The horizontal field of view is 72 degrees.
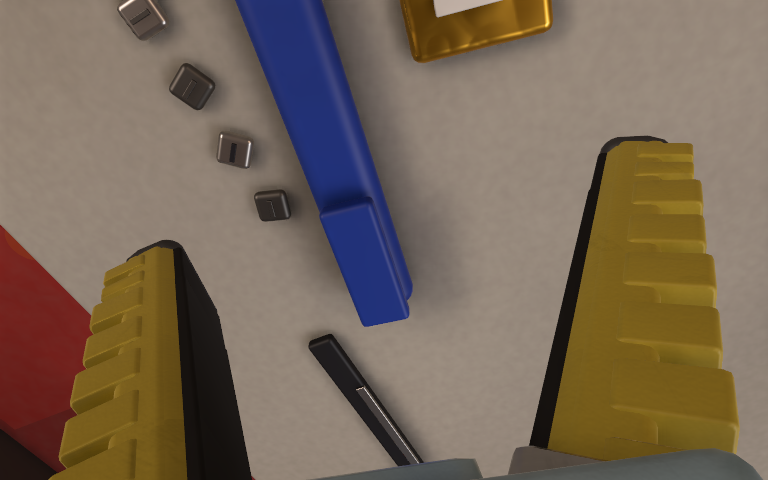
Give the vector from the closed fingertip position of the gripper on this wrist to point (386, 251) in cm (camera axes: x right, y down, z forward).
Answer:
(0.0, 0.5, 7.1)

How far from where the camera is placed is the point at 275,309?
0.844ft

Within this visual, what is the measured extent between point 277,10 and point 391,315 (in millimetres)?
127

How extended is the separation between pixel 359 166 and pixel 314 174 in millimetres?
18

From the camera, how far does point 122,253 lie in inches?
9.53

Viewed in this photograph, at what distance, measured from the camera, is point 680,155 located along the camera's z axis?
109 millimetres

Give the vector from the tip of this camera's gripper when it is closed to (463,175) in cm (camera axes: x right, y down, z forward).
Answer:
(3.1, -2.6, 7.6)

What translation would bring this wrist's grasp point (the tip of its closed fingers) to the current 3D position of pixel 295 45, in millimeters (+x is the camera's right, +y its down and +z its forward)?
(-31, -65, 37)

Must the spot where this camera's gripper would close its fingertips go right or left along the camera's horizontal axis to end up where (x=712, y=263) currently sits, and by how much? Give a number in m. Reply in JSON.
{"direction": "right", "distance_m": 0.048}

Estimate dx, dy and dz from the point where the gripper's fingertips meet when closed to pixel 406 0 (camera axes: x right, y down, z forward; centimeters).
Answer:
(0.6, -7.9, 3.5)

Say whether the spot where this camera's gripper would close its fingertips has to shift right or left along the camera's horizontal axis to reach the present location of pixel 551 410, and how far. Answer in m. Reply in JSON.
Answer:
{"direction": "right", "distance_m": 0.020}

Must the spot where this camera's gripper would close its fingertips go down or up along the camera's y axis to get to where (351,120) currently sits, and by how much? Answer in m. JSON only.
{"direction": "up", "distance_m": 0.043}

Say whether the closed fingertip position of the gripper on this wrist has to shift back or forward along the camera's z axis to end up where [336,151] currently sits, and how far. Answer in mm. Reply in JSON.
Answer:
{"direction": "forward", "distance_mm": 56}

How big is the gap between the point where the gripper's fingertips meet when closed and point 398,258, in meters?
0.09

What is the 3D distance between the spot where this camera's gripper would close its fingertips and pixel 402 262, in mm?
88

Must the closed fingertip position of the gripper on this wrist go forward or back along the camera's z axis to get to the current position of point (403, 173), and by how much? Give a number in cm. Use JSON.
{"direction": "forward", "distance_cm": 7.7}

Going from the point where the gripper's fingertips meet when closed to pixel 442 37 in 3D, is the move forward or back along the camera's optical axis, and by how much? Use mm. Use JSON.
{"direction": "forward", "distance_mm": 41}

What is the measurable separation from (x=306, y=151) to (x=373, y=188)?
0.098ft

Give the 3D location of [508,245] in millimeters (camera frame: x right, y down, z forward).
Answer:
(55, 2, 234)

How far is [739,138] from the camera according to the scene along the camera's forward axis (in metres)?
0.20
